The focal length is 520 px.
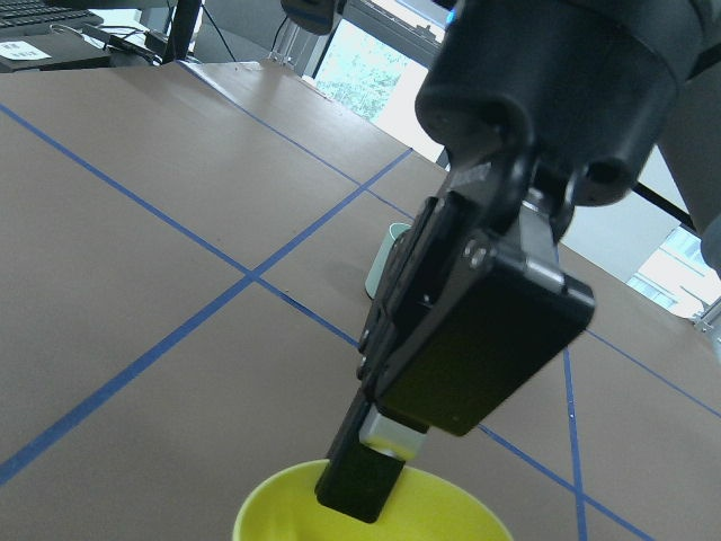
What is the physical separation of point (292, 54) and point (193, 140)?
0.679m

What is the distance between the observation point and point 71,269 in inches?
17.05

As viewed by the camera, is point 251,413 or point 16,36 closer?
point 251,413

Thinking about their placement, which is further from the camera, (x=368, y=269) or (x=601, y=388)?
(x=601, y=388)

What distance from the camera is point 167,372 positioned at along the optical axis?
0.399 metres

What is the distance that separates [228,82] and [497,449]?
2.623 feet

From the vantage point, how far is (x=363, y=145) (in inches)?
42.64

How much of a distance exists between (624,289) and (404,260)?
1175 mm

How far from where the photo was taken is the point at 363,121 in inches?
48.44

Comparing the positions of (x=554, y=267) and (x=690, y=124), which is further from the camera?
(x=690, y=124)

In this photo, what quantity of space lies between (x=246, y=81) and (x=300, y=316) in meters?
0.678

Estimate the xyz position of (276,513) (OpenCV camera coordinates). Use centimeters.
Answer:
(-2.7, 7.8, 16.9)

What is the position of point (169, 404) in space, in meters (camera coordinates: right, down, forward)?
(-0.138, 0.095, 0.379)

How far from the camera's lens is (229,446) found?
375 mm

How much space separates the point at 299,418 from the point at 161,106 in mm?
544

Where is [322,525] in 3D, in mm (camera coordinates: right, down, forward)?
(-13, 84, 173)

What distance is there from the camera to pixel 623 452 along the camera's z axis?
63.5 cm

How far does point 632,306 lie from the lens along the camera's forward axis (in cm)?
112.0

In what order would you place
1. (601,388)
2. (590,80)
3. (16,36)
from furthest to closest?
1. (16,36)
2. (601,388)
3. (590,80)

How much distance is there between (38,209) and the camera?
0.470m

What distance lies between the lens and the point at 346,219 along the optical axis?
0.769m

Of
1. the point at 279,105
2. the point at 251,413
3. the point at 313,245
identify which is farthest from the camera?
the point at 279,105

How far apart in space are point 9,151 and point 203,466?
14.99 inches
